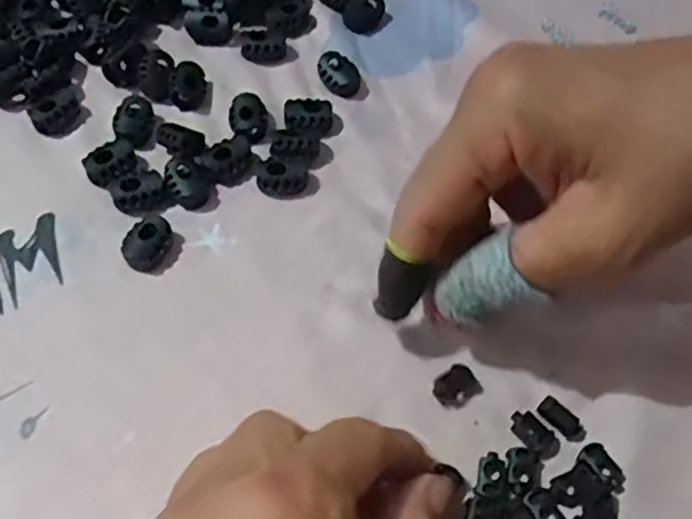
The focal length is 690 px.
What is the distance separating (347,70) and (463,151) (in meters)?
0.14

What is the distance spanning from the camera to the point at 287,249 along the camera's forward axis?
11.14 inches

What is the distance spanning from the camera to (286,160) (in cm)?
29.3

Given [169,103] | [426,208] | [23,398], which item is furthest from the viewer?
[169,103]

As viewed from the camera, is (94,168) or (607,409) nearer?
(607,409)

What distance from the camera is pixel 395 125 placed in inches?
12.58

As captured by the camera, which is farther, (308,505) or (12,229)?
(12,229)

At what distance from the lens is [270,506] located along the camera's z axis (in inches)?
6.21

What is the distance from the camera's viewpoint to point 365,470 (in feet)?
0.61

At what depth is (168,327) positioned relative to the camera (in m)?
0.26

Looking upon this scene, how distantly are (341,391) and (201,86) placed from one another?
0.15 meters

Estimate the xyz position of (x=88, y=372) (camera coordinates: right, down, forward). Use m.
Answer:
(-0.092, 0.040, 0.248)

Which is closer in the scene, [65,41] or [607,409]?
[607,409]

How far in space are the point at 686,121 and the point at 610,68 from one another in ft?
0.09

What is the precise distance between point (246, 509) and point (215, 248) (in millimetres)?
140

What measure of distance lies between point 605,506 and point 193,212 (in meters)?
0.19

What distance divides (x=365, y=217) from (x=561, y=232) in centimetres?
10.3

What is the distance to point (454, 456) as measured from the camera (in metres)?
0.24

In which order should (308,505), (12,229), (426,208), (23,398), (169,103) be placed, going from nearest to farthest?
(308,505)
(426,208)
(23,398)
(12,229)
(169,103)

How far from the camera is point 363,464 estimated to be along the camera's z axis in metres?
0.18

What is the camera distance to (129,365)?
252 millimetres

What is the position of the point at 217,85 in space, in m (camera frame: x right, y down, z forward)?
(-0.060, -0.082, 0.326)

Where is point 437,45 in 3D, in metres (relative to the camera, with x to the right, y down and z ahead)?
(0.046, -0.107, 0.345)
